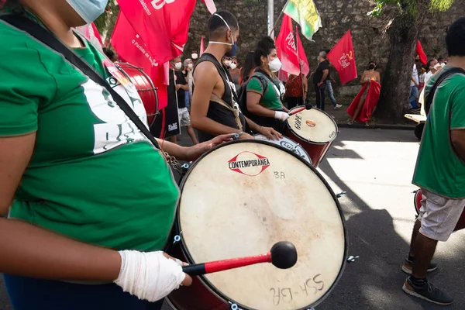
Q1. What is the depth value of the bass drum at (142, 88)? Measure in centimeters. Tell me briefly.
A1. I'd estimate 349 centimetres.

